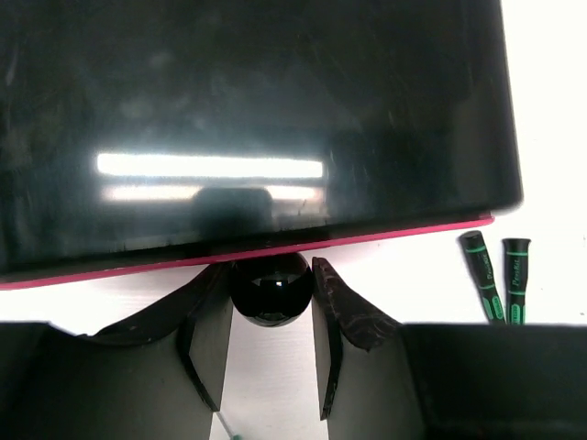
- How much more must the gripper move forward for its fingers to be level with the black screwdriver at (471,240)?
- 10.1 cm
- Sideways, where's the black screwdriver at (471,240) compared to the fingertips?
- Right: 16.2 cm
